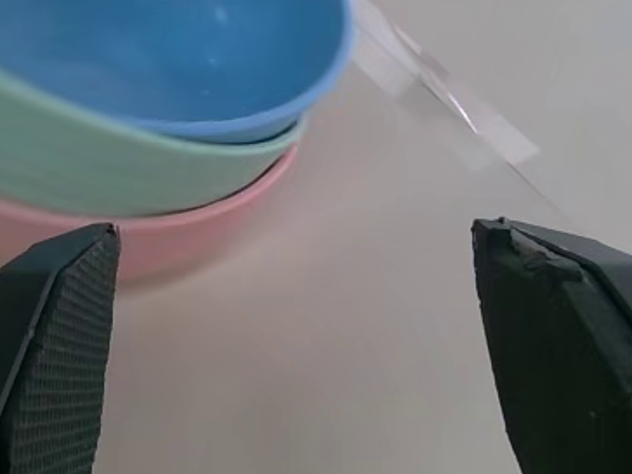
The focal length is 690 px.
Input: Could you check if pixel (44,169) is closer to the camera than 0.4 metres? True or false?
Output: True.
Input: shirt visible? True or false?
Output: False.
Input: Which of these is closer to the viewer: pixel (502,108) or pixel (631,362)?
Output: Pixel (631,362).
